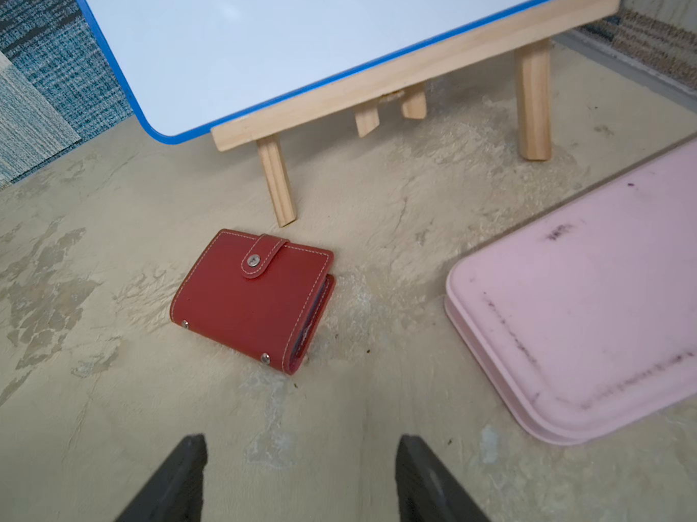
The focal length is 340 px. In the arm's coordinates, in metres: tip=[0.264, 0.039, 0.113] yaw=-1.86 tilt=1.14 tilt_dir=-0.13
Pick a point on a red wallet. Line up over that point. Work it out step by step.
Red wallet: pixel (254, 299)
Going straight down, the gripper lands at: (370, 495)
Offset right in the picture ≈ -0.061 m
Offset up in the picture ≈ 0.105 m
Picture right, in the arm's axes = (cos(yaw), sin(yaw)) = (cos(-1.86), sin(-1.86)) = (-0.285, -0.958)
Picture up, in the arm's axes = (-sin(yaw), cos(yaw)) = (0.958, -0.285)
Move = offset right × picture right + offset up × picture up = -0.061 × (-0.285, -0.958) + 0.105 × (0.958, -0.285) = (0.118, 0.029) m
Goal = tip + move = (0.264, 0.039) + (0.118, 0.029) = (0.382, 0.068) m
Length of the move = √(0.118² + 0.029²) = 0.122 m
Lined up already (within 0.02 m)? 0.122 ≥ 0.02, so no
